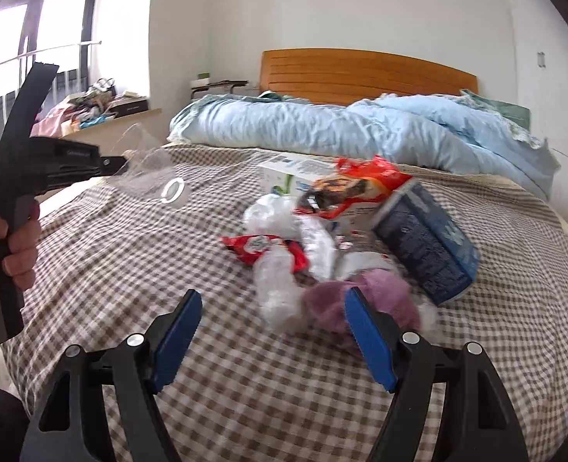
depth check: the surface at (389, 158) vs the surface at (386, 334), which is farther the surface at (389, 158)
How much farther from the camera is the surface at (255, 26) than the surface at (406, 65)? 20.4 centimetres
Distance of the surface at (380, 44) from camera < 55 centimetres? True or false? false
Guess how far the surface at (432, 252) is from the lens. 21.1 centimetres
How far away from the viewer does the surface at (272, 97) sit? 108.0 centimetres
How far is the surface at (255, 26) from the surface at (406, 65)? 128.9 centimetres
